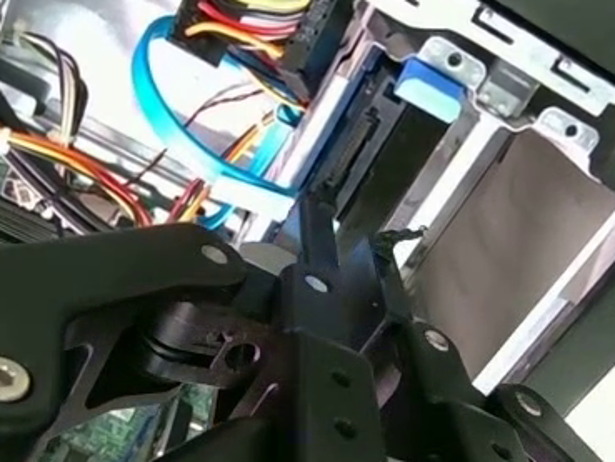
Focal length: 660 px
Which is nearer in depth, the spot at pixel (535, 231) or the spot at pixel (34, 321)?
spot at pixel (34, 321)

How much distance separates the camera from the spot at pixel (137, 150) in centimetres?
34.4

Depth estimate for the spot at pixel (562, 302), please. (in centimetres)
18.3

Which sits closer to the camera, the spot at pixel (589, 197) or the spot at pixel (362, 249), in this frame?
spot at pixel (362, 249)

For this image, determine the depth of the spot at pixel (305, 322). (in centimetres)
10.6

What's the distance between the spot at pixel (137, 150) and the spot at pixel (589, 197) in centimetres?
22.3

